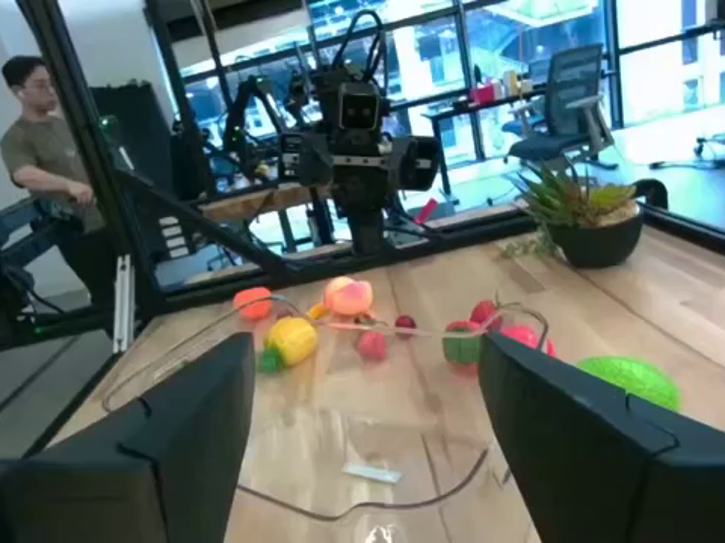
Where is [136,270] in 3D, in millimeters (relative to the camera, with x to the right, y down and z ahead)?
(-352, -1, 744)

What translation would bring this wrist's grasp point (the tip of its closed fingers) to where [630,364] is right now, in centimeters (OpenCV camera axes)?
(17.2, 4.3, 22.4)

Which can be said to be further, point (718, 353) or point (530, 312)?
point (530, 312)

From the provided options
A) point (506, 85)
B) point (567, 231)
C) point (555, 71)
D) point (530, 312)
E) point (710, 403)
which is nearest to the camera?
point (710, 403)

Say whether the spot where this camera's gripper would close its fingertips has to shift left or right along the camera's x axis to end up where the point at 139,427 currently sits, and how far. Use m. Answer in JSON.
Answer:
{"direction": "left", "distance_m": 0.033}

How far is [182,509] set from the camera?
0.200 feet

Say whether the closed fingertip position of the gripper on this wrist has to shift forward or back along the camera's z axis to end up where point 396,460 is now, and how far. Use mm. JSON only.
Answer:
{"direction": "forward", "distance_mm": 244}

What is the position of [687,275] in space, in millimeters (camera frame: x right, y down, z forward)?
(333, 4, 523)

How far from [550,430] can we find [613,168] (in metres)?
4.821

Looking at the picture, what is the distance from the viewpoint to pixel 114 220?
71.1cm

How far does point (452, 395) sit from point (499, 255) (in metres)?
0.322

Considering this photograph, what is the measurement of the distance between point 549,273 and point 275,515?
0.423m

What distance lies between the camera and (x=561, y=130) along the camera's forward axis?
4.180 m

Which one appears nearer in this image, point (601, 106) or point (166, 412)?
point (166, 412)

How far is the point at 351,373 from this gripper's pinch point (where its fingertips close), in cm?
37.8

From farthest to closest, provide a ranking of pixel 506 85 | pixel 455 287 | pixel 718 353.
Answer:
1. pixel 506 85
2. pixel 455 287
3. pixel 718 353

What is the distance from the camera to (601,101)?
414.0 cm

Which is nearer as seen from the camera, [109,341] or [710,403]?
[710,403]

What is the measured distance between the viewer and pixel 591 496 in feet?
0.254

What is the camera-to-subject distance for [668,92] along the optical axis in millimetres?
4476

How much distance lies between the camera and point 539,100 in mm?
4331

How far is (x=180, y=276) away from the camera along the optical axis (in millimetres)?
879

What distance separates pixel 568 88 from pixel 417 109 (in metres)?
1.217

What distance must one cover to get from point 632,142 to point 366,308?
15.710 ft

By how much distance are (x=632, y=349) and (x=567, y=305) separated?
0.333 feet

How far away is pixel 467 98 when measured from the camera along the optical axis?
4344 millimetres

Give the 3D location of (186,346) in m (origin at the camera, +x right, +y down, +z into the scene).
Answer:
(-0.226, 0.096, 0.619)
